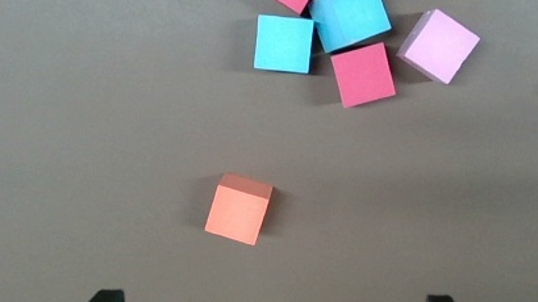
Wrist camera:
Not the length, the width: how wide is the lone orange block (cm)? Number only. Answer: 6.3
